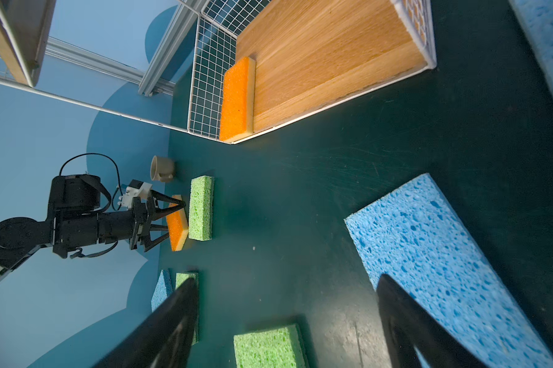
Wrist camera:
If a person has spotted the orange sponge located at (235, 121), is looking rightward in the picture the right advice for finding the blue sponge located at (415, 243)? Answer: yes
Placing cropped thumbnails of the blue sponge located at (415, 243) and the orange sponge located at (235, 121) side by side in their original left-to-right order, which would be at the right end, the blue sponge located at (415, 243) or the orange sponge located at (235, 121)? Answer: the blue sponge
Suppose a sound pulse were emitted from the camera. Which would it hit later, the orange sponge located at (235, 121) or the blue sponge located at (415, 243)? Answer: the orange sponge
